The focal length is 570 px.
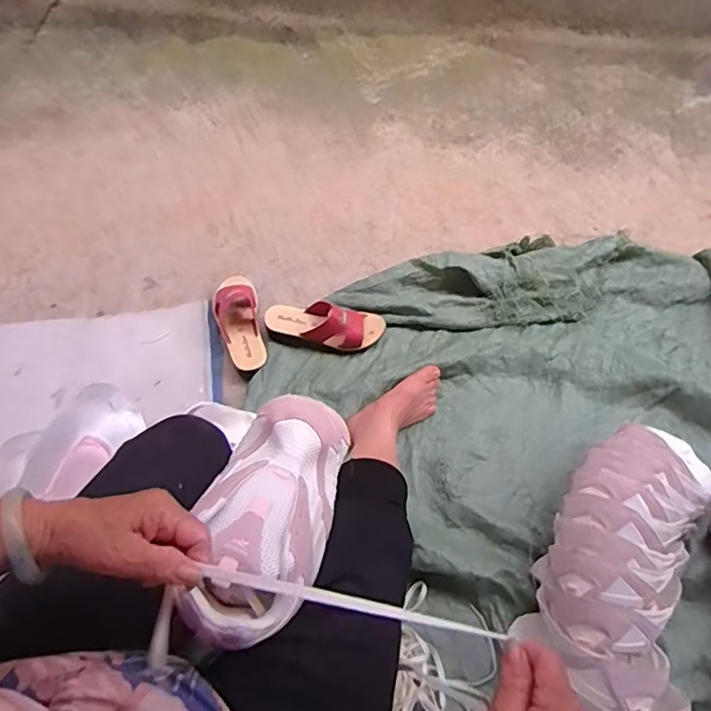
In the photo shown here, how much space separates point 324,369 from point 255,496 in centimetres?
56.1

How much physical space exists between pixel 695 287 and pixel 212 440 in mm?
1113

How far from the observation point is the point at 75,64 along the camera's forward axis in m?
1.556

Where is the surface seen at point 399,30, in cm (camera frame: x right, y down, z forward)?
(14.2, -103.7, 180.5)

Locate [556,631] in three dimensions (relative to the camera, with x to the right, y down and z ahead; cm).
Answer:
(28.1, 38.5, 79.0)

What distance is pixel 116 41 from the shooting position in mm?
1641

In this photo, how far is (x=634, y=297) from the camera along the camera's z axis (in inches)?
47.88

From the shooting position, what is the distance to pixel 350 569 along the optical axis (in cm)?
58.7

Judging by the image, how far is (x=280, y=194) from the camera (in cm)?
132.8

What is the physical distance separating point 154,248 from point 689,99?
1601 millimetres

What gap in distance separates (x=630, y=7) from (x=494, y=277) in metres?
1.527

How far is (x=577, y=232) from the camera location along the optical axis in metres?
1.343

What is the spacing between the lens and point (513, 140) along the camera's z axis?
1528mm

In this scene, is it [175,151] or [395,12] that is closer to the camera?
[175,151]

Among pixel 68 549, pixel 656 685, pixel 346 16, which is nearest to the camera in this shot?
pixel 68 549

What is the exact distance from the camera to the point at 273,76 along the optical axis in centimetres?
161.0

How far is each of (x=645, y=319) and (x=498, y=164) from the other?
0.558 meters

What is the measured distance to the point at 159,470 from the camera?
0.554 metres

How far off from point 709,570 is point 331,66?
155.6cm

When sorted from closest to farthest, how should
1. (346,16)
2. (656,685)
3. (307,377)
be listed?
1. (656,685)
2. (307,377)
3. (346,16)

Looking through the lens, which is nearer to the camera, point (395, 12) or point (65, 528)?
point (65, 528)

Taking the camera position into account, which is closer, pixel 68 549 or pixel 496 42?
pixel 68 549

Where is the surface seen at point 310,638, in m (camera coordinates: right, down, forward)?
(-0.041, 0.259, 0.517)
